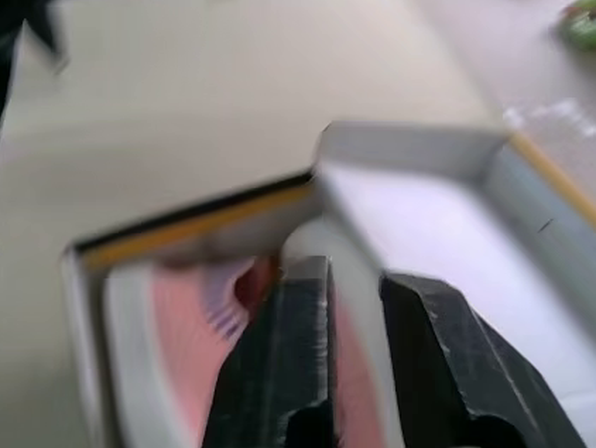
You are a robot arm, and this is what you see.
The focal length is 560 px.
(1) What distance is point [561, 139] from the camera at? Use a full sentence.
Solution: The photo places point [561, 139] at a depth of 0.379 metres.
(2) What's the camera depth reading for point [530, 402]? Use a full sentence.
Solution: The camera sees point [530, 402] at a depth of 0.065 metres.
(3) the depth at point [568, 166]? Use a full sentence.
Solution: The distance from the camera to point [568, 166] comes out to 0.357 metres.
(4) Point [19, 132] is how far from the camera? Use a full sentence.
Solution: The distance from the camera to point [19, 132] comes out to 0.411 metres.
